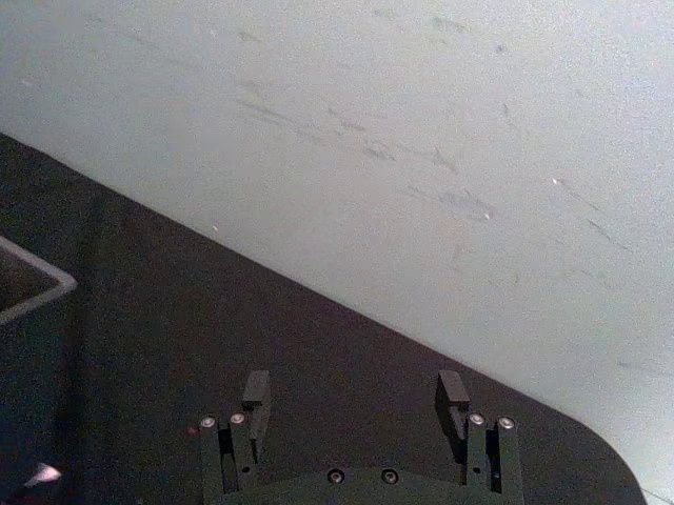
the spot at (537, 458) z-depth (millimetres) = 357
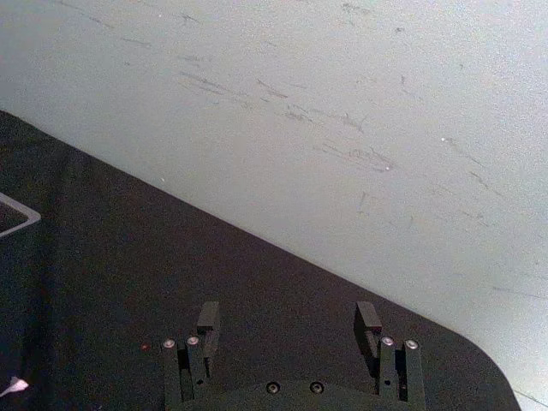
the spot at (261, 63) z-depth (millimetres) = 379
